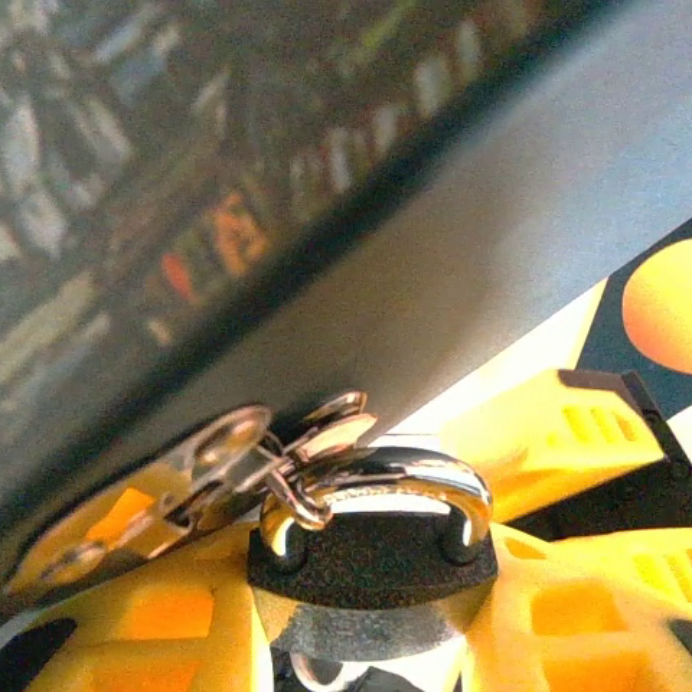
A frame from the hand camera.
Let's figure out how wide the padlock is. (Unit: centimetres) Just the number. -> 3.3
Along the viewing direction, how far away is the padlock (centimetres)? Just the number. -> 6.9
